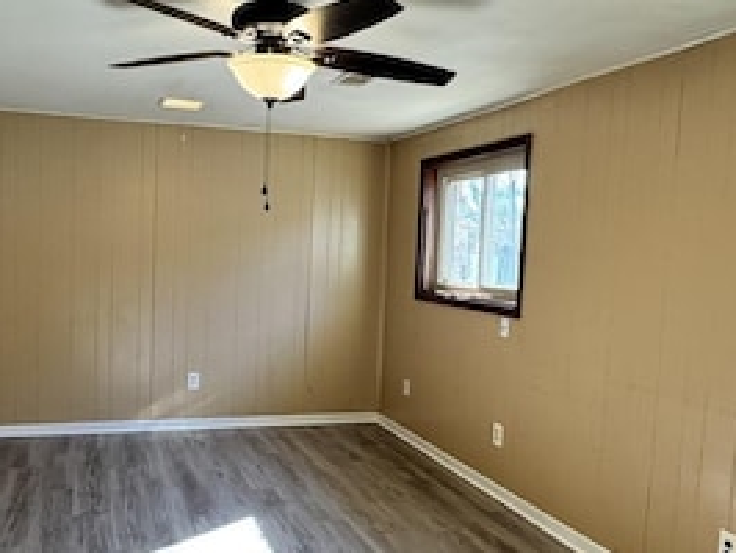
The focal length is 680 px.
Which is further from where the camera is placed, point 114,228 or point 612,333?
point 114,228

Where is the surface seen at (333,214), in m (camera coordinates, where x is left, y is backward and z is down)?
(0.31, -5.41, -0.47)

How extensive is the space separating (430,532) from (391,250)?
252 cm

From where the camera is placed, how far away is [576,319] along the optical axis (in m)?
3.48

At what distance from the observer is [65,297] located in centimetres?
470

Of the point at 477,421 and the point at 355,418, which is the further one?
the point at 355,418

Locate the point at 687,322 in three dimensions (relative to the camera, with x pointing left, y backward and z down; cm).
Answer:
(-126, -289, 20)

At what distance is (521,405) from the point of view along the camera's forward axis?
12.6 ft

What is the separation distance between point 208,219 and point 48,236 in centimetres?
115

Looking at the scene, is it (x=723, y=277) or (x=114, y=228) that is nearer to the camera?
(x=723, y=277)

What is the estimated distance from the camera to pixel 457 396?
4.47 metres

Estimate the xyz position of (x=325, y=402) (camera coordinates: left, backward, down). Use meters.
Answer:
(0.38, -5.49, 1.04)

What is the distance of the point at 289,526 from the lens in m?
3.40

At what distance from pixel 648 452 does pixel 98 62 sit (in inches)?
123

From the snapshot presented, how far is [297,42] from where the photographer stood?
7.43ft

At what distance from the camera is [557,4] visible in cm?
253

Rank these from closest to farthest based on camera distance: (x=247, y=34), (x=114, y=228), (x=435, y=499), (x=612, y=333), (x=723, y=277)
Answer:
(x=247, y=34)
(x=723, y=277)
(x=612, y=333)
(x=435, y=499)
(x=114, y=228)

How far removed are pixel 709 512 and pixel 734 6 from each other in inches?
73.0

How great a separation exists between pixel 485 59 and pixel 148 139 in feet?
8.83

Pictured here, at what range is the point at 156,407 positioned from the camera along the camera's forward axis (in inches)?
196

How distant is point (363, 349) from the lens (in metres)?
5.59

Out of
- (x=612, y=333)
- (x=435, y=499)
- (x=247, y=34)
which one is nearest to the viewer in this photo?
(x=247, y=34)

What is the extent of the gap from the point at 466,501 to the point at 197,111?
9.81ft
